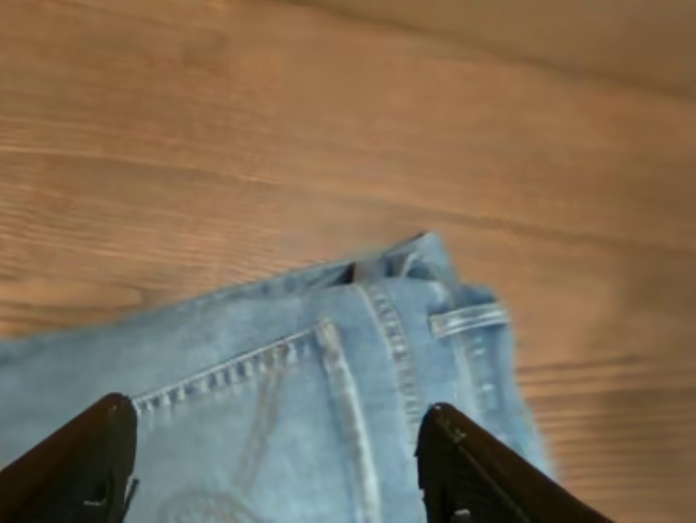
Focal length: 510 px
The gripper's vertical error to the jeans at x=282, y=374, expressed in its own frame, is 0.103 metres down.
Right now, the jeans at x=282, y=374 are 0.169 metres from the gripper tips.
